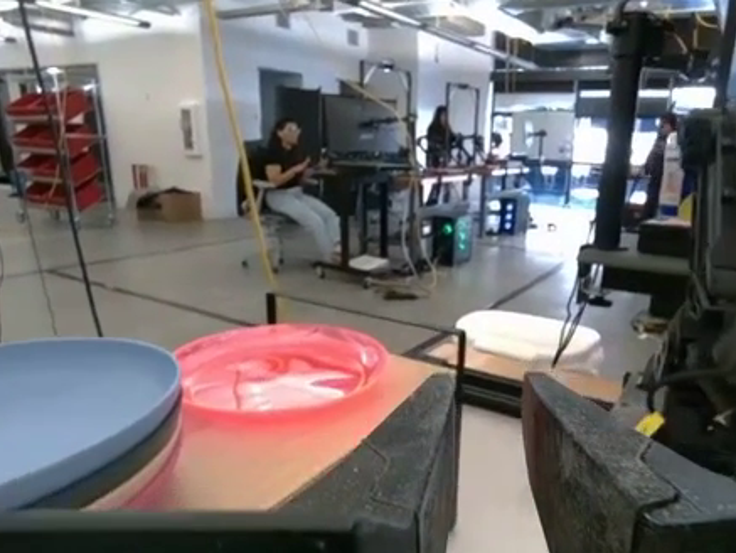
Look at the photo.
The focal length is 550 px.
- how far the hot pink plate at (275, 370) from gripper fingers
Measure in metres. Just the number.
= 0.341
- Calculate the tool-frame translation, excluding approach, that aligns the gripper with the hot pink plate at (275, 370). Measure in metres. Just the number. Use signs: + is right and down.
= -0.138, 0.133
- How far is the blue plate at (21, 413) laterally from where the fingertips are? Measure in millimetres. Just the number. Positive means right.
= -240
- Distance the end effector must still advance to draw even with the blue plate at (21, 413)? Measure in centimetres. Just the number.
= 16.1
